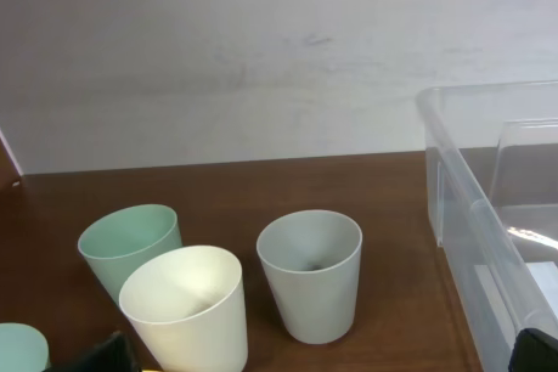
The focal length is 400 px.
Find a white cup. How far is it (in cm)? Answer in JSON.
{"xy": [182, 306], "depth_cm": 30.2}
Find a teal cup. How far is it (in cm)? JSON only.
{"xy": [134, 235], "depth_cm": 35.4}
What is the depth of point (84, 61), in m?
0.558
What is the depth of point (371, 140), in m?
0.612
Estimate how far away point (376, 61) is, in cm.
55.4
